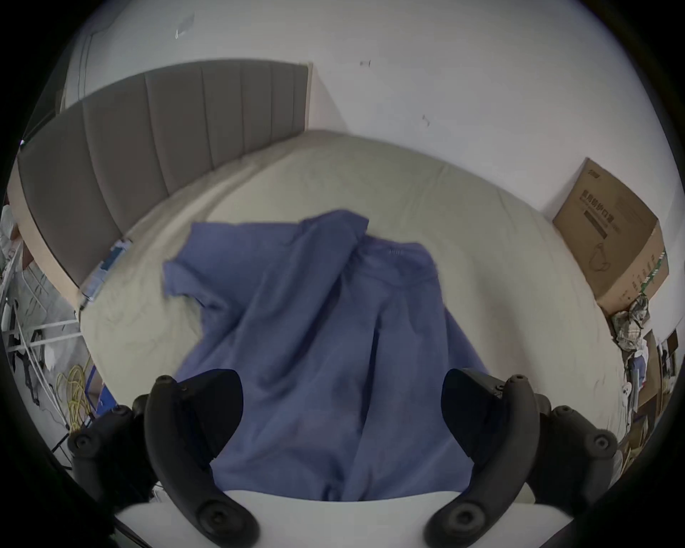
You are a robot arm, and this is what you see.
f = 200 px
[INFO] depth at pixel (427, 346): 20cm
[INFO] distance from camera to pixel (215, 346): 18cm
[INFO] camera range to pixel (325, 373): 18cm
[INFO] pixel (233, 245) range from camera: 27cm
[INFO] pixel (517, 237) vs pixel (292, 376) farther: pixel (517, 237)
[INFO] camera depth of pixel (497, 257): 35cm
